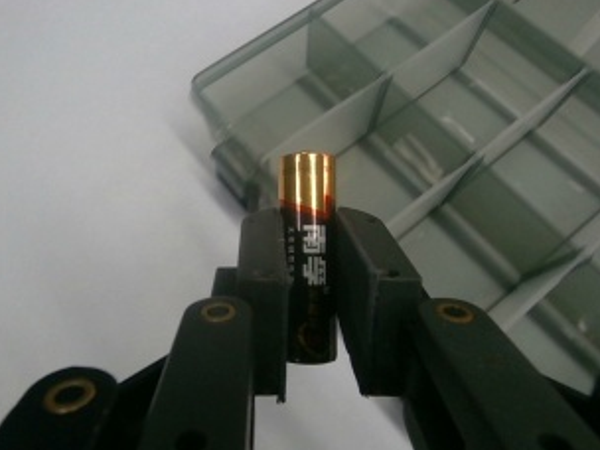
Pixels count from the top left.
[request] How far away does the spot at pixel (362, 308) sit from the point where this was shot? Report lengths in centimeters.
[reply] Estimated at 8.0 cm.
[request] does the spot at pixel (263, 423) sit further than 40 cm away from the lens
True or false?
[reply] False.
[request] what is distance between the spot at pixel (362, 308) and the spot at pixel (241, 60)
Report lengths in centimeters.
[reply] Around 14.1 cm.
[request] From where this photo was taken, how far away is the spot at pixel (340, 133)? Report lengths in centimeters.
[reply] Around 18.9 cm.
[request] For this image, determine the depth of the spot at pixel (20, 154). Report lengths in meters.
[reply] The depth is 0.205 m.
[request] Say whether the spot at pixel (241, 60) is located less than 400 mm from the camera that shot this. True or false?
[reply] True.
